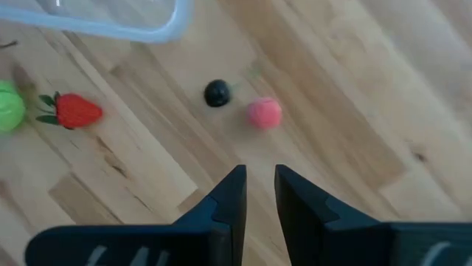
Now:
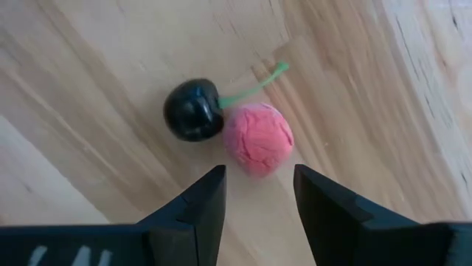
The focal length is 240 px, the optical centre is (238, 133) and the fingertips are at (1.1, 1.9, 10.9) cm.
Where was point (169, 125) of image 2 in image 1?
[206, 100]
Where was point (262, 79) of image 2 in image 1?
[247, 77]
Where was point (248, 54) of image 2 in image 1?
[239, 65]
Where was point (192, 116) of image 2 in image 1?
[216, 95]
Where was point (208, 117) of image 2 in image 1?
[223, 94]
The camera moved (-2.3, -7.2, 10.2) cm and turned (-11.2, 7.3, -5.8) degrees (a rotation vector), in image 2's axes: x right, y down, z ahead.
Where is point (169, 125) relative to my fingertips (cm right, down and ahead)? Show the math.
Same point in image 1: (206, 100)
Lens distortion: small
Without the rotation = (206, 100) rotated by (11.2, -7.3, 5.8) degrees = (178, 44)
Disparity in y = 44 − 125 = -81 px
Pixels from centre = 44 − 133 = -89 px
Depth = (focal length × move down − pixels from centre × move ahead) ÷ disparity = (240 × (-7.2) − (-89) × 10.2) ÷ (-81) = (-1728 − (-907.8)) ÷ (-81) = -820.2 ÷ (-81) = 10.1 cm
Right of the camera = (x − centre x) × depth ÷ focal length = (169 − 238) × 10.1 ÷ 240 = -2.9 cm
Down from the camera = (y − centre y) × depth ÷ focal length = (125 − 133) × 10.1 ÷ 240 = -0.3 cm
Offset = (right, down, depth) − fingertips = (-2.9, -0.3, 10.1) − (1.1, 1.9, 10.9) = (-4.0, -2.2, -0.8) cm
Between the fingers? no
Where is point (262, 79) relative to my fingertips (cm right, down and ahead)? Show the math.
Same point in image 1: (247, 77)
Lens distortion: small
Without the rotation = (247, 77) rotated by (11.2, -7.3, 5.8) degrees = (224, 24)
Disparity in y = 24 − 79 = -55 px
Pixels from centre = 24 − 133 = -109 px
Depth = (focal length × move down − pixels from centre × move ahead) ÷ disparity = (240 × (-7.2) − (-109) × 10.2) ÷ (-55) = (-1728 − (-1111.8)) ÷ (-55) = -616.2 ÷ (-55) = 11.2 cm
Right of the camera = (x − centre x) × depth ÷ focal length = (262 − 238) × 11.2 ÷ 240 = 1.1 cm
Down from the camera = (y − centre y) × depth ÷ focal length = (79 − 133) × 11.2 ÷ 240 = -2.5 cm
Offset = (right, down, depth) − fingertips = (1.1, -2.5, 11.2) − (1.1, 1.9, 10.9) = (0.0, -4.4, 0.3) cm
Between the fingers? no
